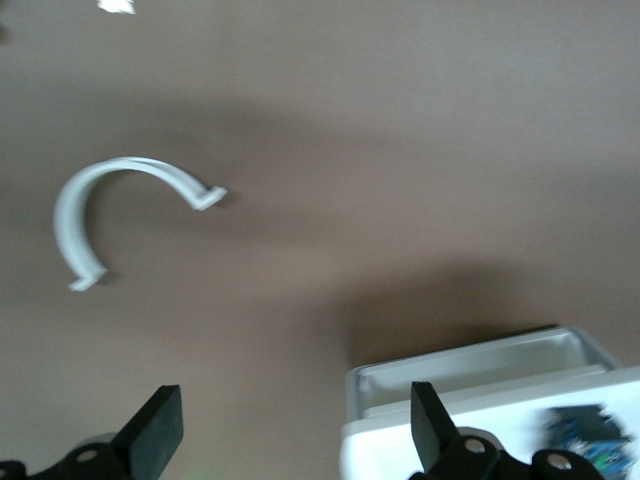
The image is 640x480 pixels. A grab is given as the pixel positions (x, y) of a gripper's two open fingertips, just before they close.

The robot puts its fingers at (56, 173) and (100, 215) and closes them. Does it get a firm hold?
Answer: Yes

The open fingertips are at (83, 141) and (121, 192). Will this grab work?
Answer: Yes

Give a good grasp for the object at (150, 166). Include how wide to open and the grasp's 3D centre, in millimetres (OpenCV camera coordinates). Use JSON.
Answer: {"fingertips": [[85, 157], [108, 186]], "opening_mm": 34, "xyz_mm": [-229, -73, 389]}

